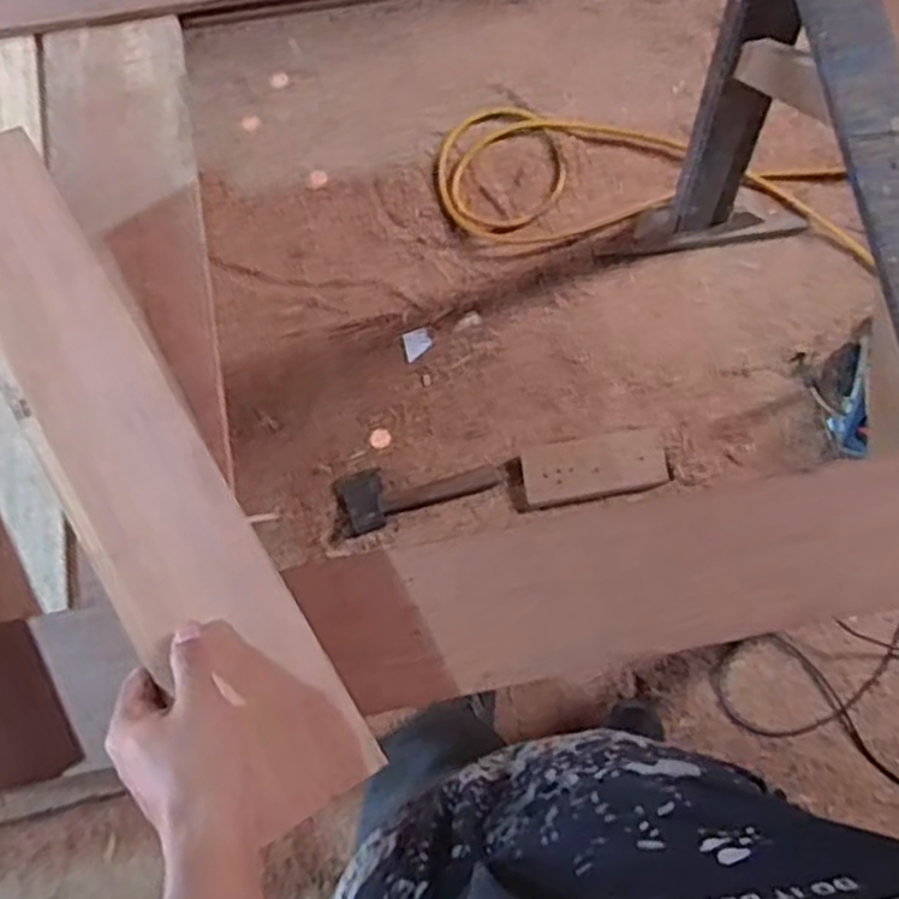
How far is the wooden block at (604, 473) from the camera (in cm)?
151.3
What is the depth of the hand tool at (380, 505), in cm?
149.6
